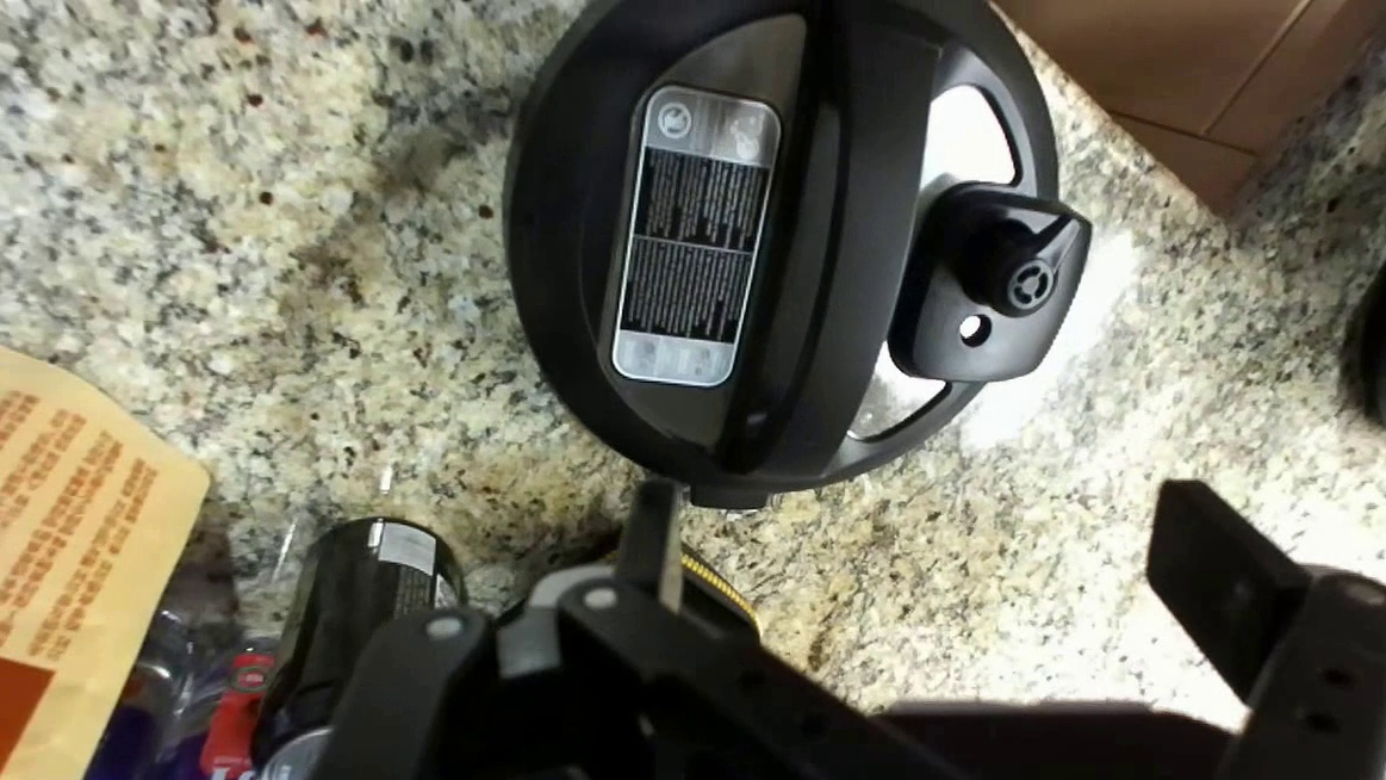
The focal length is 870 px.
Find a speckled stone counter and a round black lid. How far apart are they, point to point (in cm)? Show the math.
Speckled stone counter: at (290, 299), depth ≈ 32.9 cm
Round black lid: at (801, 240), depth ≈ 29.0 cm
Gap in the image plane ≈ 19.1 cm
Depth gap = 32.9 − 29.0 = 3.9 cm
Straight-line distance = √(gap in the image plane² + depth gap²) = √(19.1² + 3.9²) = 19.5 cm
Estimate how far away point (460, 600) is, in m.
0.390
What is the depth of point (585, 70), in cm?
27.1
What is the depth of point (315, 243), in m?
0.323
